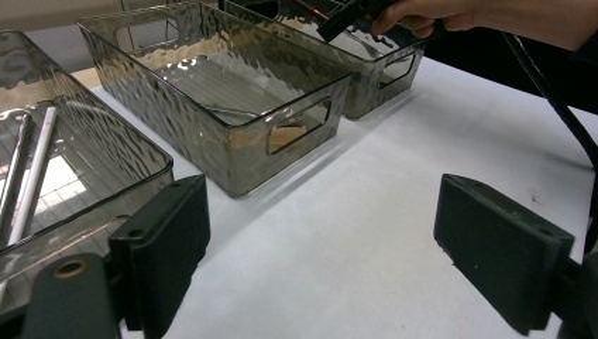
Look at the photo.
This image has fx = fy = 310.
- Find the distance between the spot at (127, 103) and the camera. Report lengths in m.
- 0.33 m.
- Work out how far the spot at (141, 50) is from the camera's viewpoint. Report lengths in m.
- 0.39 m.
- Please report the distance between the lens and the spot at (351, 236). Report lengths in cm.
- 25 cm.
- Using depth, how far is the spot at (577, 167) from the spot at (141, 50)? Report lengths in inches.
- 22 in.
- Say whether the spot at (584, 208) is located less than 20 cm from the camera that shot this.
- No.
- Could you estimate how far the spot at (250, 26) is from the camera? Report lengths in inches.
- 14 in.
